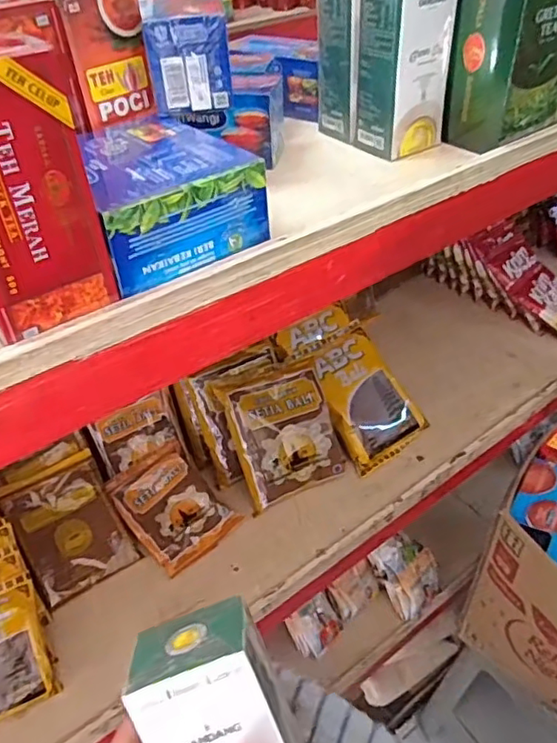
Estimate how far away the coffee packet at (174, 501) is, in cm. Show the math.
Edges: (133, 465), (208, 552)
Real size ≈ 13.5 cm
Size in pixels = sqrt((208 - 133)^2 + (552 - 465)^2) = 115 px
Focal length ≈ 590 px
Distance = focal length * real size / size in pixels = 590 * 13.5 / 115 = 69.3 cm
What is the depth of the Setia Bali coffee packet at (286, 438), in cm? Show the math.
Edges: (246, 372), (290, 495)
Real size ≈ 16.0 cm
Size in pixels = sqrt((290 - 246)^2 + (495 - 372)^2) = 131 px
Distance = focal length * real size / size in pixels = 590 * 16.0 / 131 = 72.1 cm
